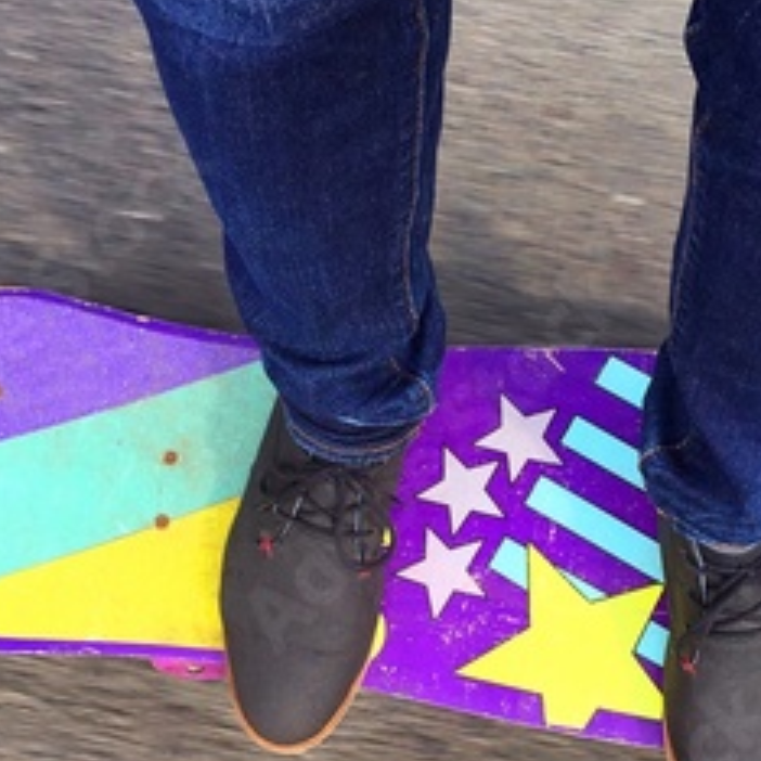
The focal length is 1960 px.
Query: Distance from camera: which is greater, the shoe at (304,590) or the spot at pixel (736,27)?
Result: The shoe at (304,590)
Query: Distance of the shoe at (304,590) relative to the spot at pixel (47,756)? A rough figure will do.
Result: 0.21 metres
Query: Distance of the colorful skateboard at (486,534) relative to the spot at pixel (476,616)? A rough figure will do.
Result: 0.05 metres
Query: What's the distance from my viewpoint to the spot at pixel (590,330)? A rough figure will do.
Result: 1.29 metres
Query: At what distance from the camera does the spot at pixel (47,756) appear? A rough figure will do.
Result: 1.22 metres
Query: How far is it from the spot at pixel (736,27) over to the spot at pixel (590,330)? A rough figure will do.
Result: 0.45 metres
